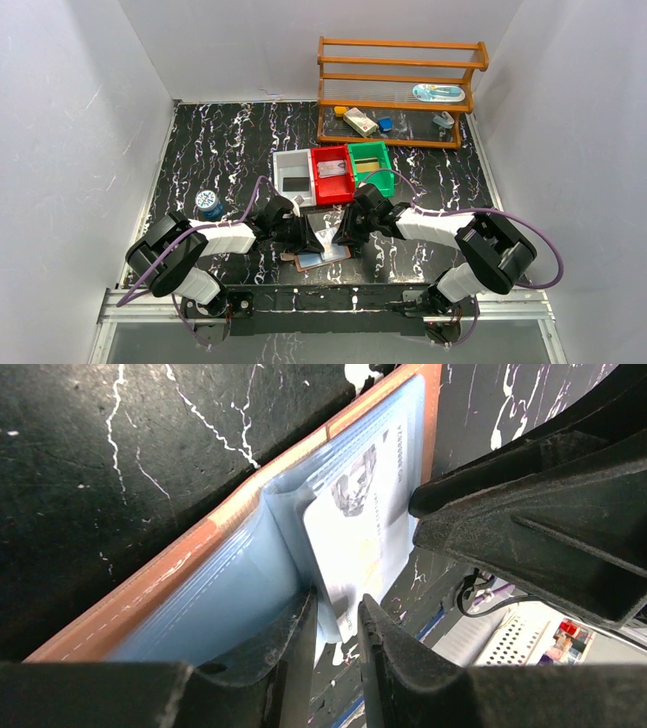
Please estimate the fingertips' distance from the whitish credit card located at <361, 528>.
=> About 3.1 cm.
